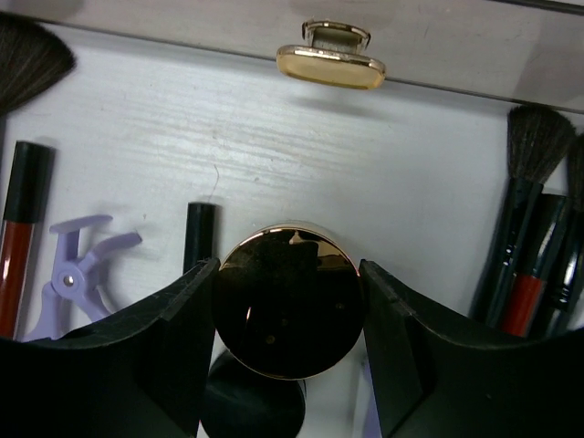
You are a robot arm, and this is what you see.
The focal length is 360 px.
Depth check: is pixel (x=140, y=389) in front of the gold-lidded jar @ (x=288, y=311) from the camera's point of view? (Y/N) Y.
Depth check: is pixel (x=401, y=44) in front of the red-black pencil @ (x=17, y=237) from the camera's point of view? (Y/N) Y.
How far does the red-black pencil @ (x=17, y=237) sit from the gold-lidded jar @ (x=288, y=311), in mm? 137 mm.
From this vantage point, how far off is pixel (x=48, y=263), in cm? 17.9 cm.
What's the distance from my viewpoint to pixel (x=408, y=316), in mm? 85 mm.
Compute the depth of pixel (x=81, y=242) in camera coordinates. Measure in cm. 17.7 cm.
